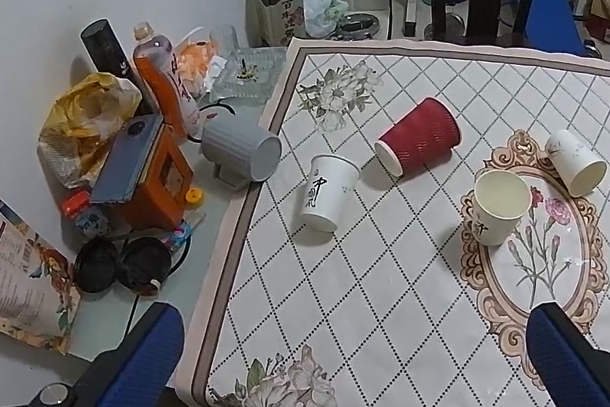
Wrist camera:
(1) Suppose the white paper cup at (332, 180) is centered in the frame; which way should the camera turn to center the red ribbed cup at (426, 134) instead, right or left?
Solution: Right
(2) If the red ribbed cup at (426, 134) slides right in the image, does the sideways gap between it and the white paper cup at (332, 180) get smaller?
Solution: No
